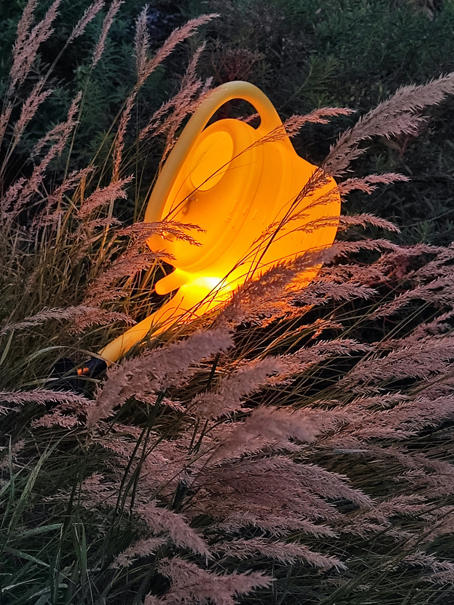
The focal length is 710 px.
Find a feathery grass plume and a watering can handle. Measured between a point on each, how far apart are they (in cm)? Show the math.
Feathery grass plume: pixel (148, 69), depth ≈ 113.2 cm
Watering can handle: pixel (199, 127), depth ≈ 106.2 cm
Gap in the image plane ≈ 13.8 cm
Depth gap = 113.2 − 106.2 = 7.0 cm
Total distance = √(gap in the image plane² + depth gap²) = √(13.8² + 7.0²) = 15.5 cm
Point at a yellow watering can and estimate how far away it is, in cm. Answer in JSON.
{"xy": [229, 210], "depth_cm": 110.0}
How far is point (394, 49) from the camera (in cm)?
139.4
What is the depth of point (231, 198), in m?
1.099
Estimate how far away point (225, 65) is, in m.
1.414
